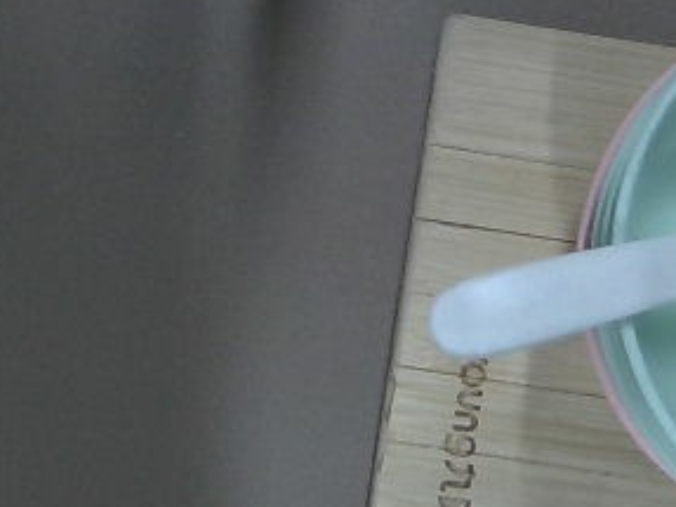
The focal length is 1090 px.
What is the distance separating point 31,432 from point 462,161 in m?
0.156

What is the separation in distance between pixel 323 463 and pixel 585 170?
0.121 metres

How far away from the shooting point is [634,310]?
0.751ft

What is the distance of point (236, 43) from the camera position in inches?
13.40

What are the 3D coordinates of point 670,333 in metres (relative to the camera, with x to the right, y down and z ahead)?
(0.081, 0.020, 0.265)

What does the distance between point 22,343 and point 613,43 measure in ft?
0.670

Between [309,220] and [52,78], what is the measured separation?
91mm

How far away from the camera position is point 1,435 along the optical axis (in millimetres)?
340

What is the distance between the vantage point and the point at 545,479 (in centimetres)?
33.2

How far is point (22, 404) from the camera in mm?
340

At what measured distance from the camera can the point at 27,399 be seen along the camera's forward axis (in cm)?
34.0

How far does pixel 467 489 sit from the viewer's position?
33.2cm

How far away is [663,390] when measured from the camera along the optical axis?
0.258m

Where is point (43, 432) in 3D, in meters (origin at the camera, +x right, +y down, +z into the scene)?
(-0.091, 0.055, 0.340)

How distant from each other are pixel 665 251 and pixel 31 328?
0.648 feet

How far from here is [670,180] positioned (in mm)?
261

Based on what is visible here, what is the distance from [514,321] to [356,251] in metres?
0.123

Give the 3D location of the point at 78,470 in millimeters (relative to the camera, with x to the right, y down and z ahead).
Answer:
(-80, 67, 340)
